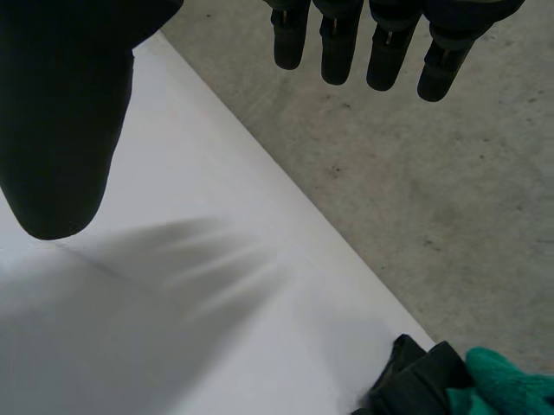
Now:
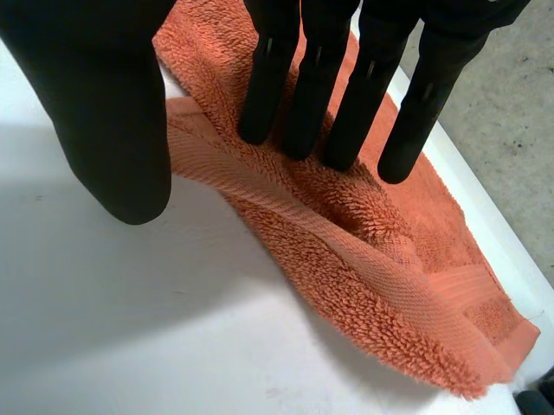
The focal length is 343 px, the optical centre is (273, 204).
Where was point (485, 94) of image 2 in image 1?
[303, 128]
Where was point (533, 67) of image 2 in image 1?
[334, 104]
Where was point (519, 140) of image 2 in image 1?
[336, 165]
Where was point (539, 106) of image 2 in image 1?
[344, 135]
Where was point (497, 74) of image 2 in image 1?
[308, 111]
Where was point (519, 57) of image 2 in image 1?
[323, 95]
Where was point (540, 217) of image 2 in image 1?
[365, 228]
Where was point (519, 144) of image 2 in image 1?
[337, 169]
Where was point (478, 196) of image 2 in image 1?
[312, 220]
